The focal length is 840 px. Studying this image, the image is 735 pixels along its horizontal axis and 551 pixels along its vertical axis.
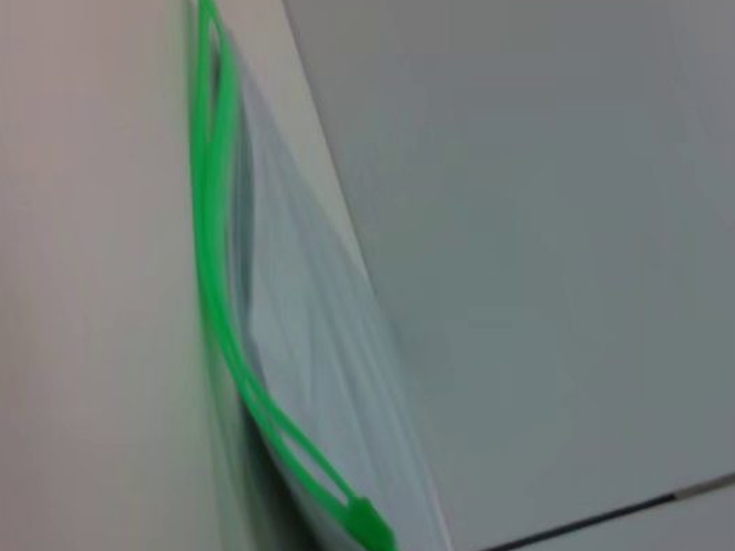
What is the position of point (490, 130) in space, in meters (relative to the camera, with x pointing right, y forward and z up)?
(0.072, 0.493, 0.085)

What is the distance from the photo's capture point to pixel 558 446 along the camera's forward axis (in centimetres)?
44.6

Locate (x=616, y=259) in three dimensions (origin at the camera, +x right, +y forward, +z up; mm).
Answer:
(136, 457, 9)

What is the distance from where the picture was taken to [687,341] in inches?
17.23

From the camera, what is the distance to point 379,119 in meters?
0.516

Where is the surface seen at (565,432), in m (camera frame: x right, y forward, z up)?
(0.106, 0.447, -0.085)

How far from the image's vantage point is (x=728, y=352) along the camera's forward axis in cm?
43.0

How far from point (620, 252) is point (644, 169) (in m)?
0.048

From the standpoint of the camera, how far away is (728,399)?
0.425 meters

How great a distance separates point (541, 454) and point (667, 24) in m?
0.250

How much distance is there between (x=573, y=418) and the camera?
17.59 inches

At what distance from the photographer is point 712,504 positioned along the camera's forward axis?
0.416m

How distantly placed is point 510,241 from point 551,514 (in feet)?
0.497

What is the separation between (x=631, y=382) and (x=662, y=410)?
21 millimetres

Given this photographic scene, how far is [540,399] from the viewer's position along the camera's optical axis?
45.4 cm

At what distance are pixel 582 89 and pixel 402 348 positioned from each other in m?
0.181

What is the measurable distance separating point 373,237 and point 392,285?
1.29 inches

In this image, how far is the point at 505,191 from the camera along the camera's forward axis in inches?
19.04
